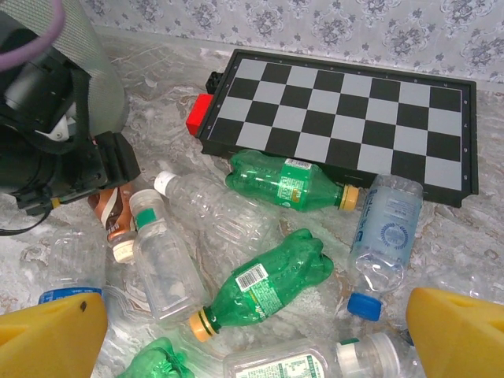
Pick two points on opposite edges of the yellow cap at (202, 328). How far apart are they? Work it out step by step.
Actual size ≈ 2.9 cm
Edge pixels: (193, 313), (208, 339)
Size in the image = √((208 - 193)² + (339 - 313)²) = 30 px
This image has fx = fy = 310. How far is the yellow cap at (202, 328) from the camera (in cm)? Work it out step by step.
Depth = focal length · actual size / size in the image = 310 · 2.9 / 30 = 30.0 cm
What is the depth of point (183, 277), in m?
0.33
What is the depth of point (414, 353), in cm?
32.1
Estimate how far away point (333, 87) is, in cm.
44.1
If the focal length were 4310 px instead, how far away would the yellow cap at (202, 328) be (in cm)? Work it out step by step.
Depth = focal length · actual size / size in the image = 4310 · 2.9 / 30 = 416.6 cm
